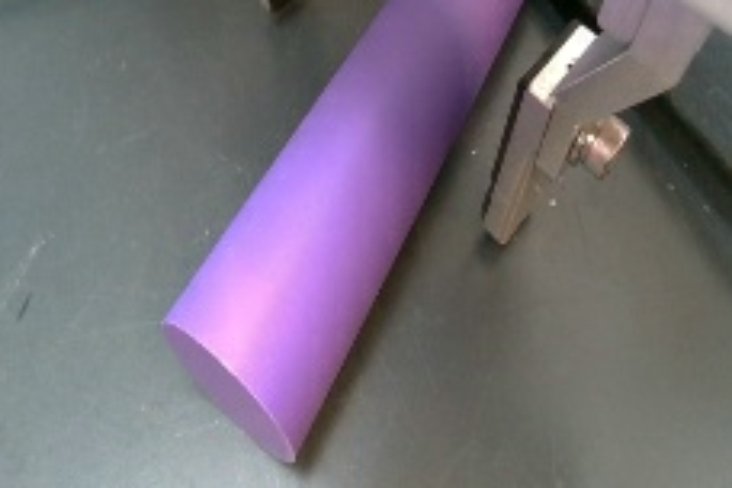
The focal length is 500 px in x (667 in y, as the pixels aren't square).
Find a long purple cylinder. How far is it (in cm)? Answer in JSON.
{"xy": [274, 316], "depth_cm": 9.0}
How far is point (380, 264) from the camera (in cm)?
11.0
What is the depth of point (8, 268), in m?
0.127
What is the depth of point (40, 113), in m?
0.151
